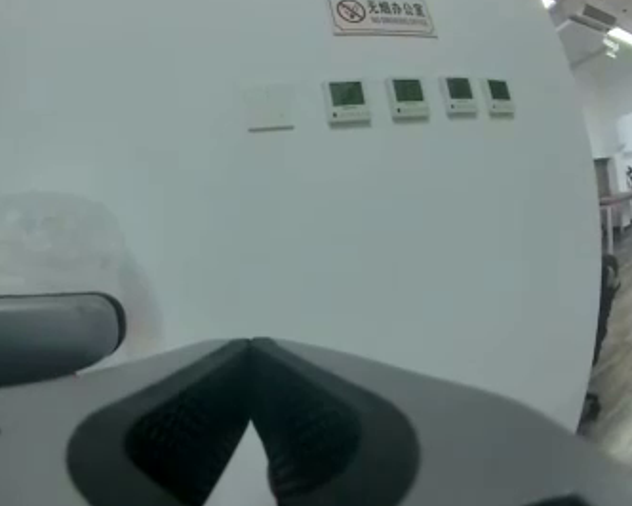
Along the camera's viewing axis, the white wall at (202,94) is 44.6 centimetres out.
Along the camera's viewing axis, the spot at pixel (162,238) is 46.5 centimetres out.
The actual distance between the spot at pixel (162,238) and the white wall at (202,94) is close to 28.2 centimetres.
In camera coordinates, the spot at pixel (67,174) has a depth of 40.0 centimetres.
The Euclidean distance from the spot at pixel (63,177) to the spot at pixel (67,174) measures 1.1 centimetres.
